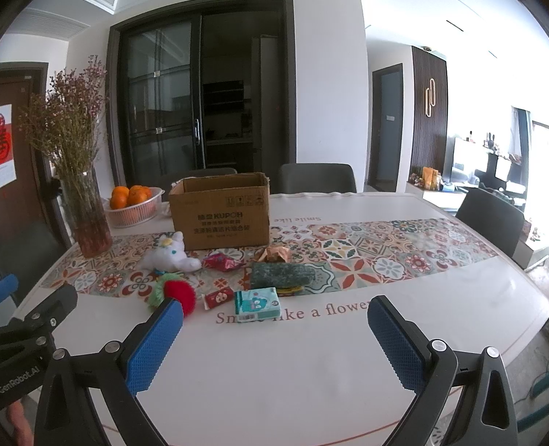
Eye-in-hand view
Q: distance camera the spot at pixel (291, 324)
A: 0.334m
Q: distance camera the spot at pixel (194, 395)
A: 0.216m
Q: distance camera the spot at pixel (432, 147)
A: 2.443m
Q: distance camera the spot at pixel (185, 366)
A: 0.256m
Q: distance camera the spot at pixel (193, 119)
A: 1.563m
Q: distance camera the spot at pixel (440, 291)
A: 0.369m
